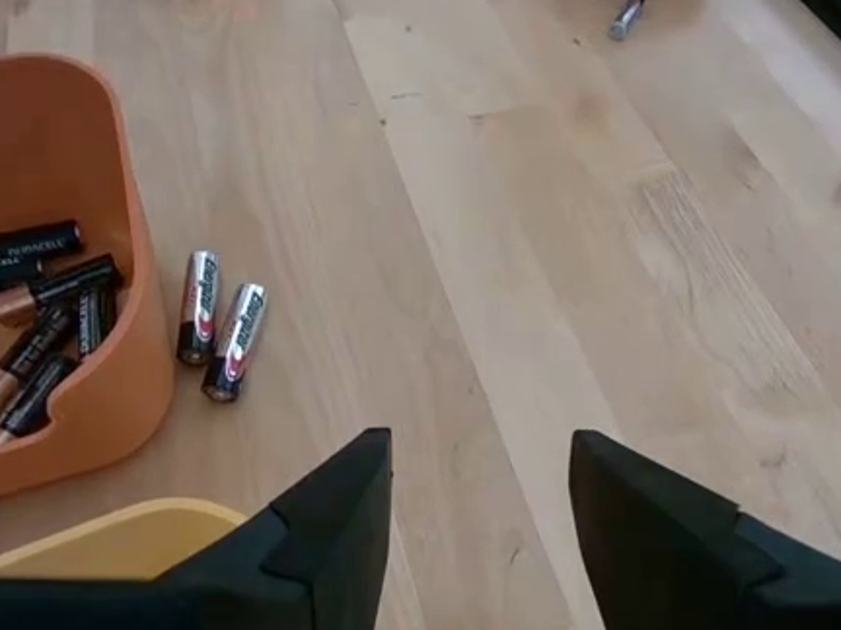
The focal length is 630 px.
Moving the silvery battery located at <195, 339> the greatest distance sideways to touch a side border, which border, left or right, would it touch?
Right.
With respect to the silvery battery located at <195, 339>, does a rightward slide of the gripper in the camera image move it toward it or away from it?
Away from it.
